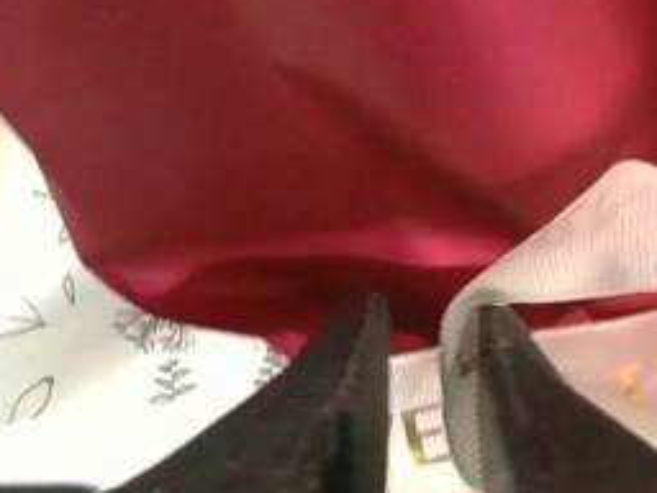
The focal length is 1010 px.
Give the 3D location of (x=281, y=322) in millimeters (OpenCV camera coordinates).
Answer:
(-8, 12, 170)

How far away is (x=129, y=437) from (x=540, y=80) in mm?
123

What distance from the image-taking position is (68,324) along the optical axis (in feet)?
0.68

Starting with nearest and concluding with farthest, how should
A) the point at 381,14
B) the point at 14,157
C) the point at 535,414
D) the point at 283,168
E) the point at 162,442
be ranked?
the point at 535,414, the point at 381,14, the point at 283,168, the point at 14,157, the point at 162,442

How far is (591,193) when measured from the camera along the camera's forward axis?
14.4cm

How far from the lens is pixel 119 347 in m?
0.21

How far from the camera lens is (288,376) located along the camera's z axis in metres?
0.11

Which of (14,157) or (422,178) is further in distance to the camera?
(14,157)

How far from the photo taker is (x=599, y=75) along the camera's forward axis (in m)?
0.14

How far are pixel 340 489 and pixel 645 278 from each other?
7.2cm

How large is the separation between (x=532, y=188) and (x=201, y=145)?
48mm

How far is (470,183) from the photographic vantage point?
14.4cm

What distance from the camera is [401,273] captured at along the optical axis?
0.542ft

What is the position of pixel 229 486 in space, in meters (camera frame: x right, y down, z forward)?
(-0.008, 0.019, 0.081)

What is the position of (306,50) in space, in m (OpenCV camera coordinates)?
(-0.003, -0.024, 0.124)

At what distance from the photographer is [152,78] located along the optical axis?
0.417 ft

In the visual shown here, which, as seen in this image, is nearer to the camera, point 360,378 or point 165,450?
point 360,378

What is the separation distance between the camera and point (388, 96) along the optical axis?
13.0 cm

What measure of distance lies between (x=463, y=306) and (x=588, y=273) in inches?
0.73

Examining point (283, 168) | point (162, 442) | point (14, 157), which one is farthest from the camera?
point (162, 442)

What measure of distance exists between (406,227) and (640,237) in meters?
0.04

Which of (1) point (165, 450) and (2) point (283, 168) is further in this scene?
(1) point (165, 450)
